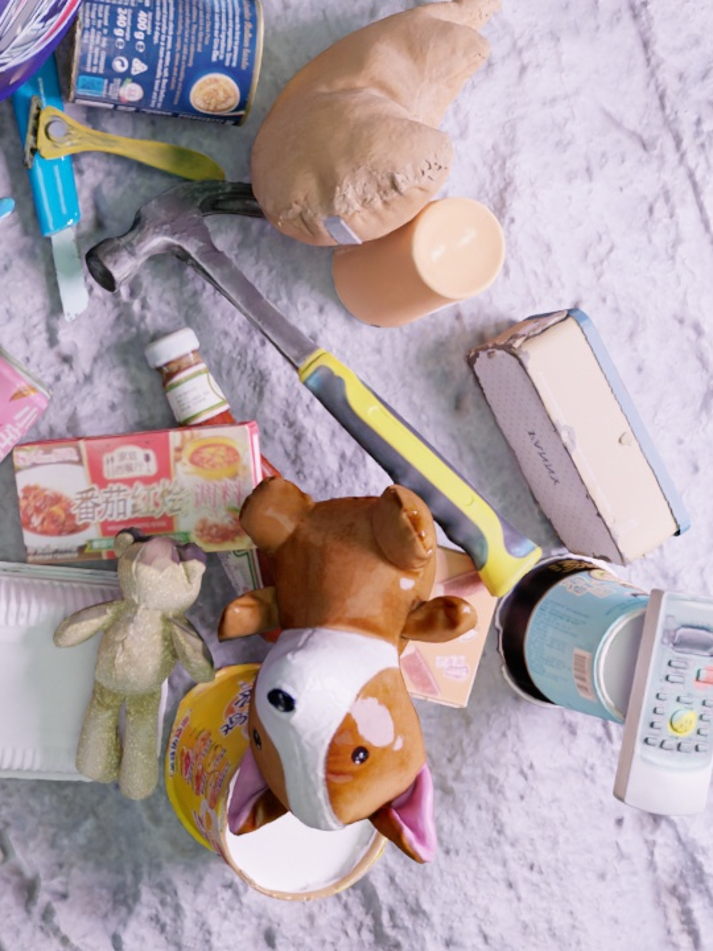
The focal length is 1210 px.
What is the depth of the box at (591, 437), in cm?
80.5
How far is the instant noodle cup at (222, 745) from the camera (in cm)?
76.3
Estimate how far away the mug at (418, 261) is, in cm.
75.3
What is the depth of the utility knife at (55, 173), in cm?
75.0
